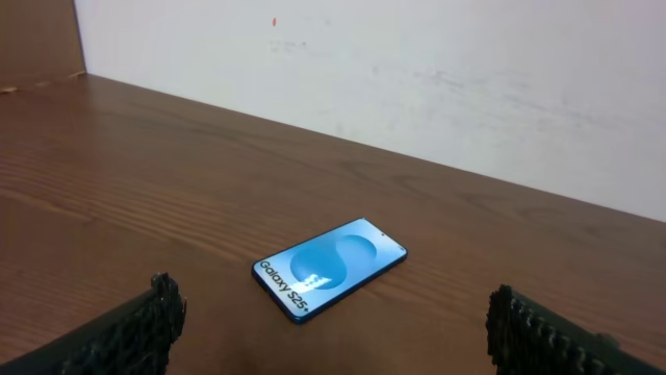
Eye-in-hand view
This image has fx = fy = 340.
Give the depth of the surface at (x=109, y=258) relative to the camera. 29.6 cm
Give me the depth of the surface at (x=537, y=211). 54.0 cm
How far is the surface at (x=354, y=355) from the surface at (x=537, y=211)? 42.3 cm
From this vantage point, how far off is the surface at (x=589, y=258)? 45.3 cm
which is deeper the surface at (x=43, y=142) or the surface at (x=354, y=355) the surface at (x=43, y=142)
Estimate the distance from the camera to the surface at (x=230, y=356). 24.6 cm
Between the surface at (x=230, y=356) and the surface at (x=339, y=306), what's the distance? 10.1 cm
Estimate the camera's range to the surface at (x=339, y=306). 30.4 cm
